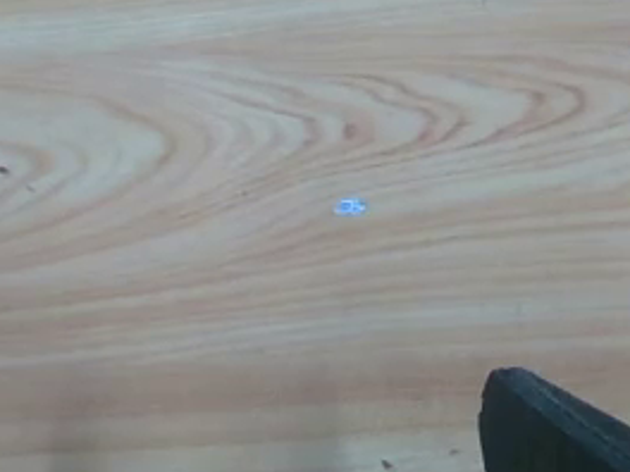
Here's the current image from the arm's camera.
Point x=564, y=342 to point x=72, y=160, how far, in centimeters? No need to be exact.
12
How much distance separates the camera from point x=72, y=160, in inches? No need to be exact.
10
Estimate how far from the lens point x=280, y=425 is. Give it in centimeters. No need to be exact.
22
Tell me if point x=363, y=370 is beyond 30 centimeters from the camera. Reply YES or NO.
NO.
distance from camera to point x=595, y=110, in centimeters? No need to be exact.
26
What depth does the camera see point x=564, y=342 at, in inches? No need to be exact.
9
